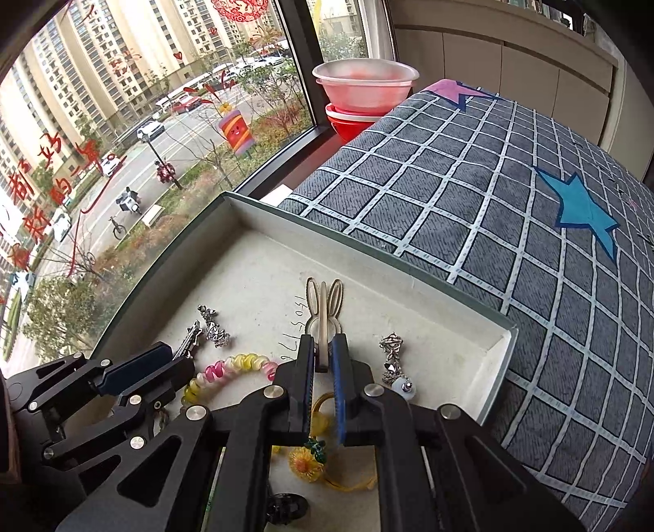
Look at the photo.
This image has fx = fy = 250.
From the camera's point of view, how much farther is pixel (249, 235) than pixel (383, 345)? By about 2.6 inches.
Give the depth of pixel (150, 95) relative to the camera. It's roughly 17.9 inches from the lens.
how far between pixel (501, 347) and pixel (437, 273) Just about 2.6 inches.
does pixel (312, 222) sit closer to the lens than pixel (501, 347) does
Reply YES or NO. NO.
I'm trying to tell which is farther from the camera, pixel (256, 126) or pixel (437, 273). Pixel (256, 126) is further.
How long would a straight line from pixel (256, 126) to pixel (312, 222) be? Approximately 35.3 inches.
